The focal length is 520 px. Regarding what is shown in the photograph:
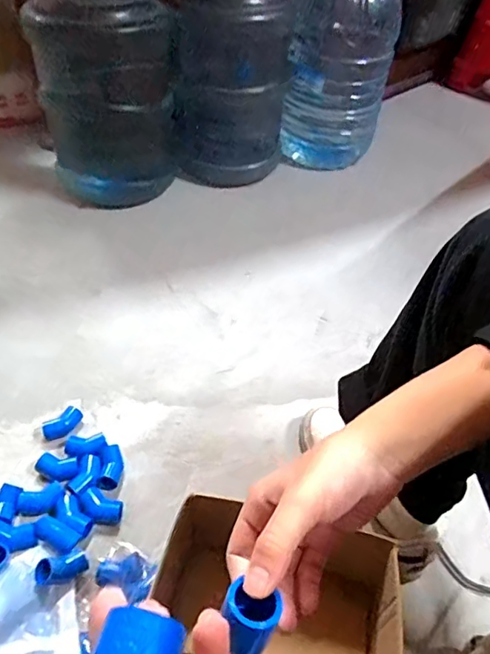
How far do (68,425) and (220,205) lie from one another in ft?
2.24

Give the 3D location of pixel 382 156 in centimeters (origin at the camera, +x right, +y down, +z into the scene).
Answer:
(37.0, -46.0, 137.9)

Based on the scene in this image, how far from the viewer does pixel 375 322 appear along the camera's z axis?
92.0 cm

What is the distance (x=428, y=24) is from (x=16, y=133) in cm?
110.2

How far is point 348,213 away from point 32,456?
1021mm

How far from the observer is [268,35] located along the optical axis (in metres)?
0.99

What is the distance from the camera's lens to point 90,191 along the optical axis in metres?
1.12

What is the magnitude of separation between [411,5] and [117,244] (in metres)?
0.98

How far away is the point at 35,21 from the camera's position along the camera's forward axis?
35.11 inches

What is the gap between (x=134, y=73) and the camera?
976 mm

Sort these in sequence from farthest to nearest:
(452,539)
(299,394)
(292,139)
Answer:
(292,139) > (299,394) > (452,539)

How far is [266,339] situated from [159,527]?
36.2 centimetres

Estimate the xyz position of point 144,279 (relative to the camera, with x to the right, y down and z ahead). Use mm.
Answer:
(-188, -89, 980)

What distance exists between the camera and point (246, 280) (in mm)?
996

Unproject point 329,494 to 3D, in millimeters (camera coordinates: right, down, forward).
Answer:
(43, 85, 266)

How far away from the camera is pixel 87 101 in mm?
990

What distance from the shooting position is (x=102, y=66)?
0.95 m

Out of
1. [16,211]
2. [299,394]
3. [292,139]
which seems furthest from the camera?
[292,139]

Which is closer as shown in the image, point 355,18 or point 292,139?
point 355,18

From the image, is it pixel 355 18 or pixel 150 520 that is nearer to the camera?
pixel 150 520

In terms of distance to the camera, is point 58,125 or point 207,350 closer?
point 207,350

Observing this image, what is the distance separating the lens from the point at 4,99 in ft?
3.98

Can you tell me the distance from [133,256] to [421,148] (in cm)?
89.9
